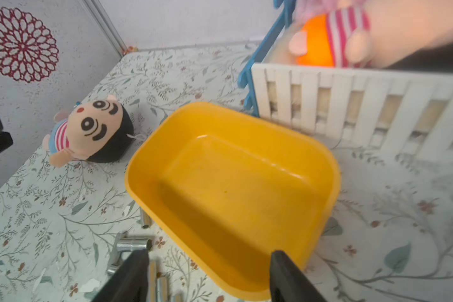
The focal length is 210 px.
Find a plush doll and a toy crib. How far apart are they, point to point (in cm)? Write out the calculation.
Plush doll: at (92, 134), depth ≈ 35.7 cm
Toy crib: at (398, 89), depth ≈ 20.3 cm
Difference in the image plane ≈ 37.7 cm
Depth difference = 35.7 − 20.3 = 15.4 cm
Straight-line distance = √(difference in the image plane² + depth difference²) = √(37.7² + 15.4²) = 40.7 cm
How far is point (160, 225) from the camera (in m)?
0.230
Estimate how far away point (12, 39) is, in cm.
55.3
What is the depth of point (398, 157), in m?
0.252
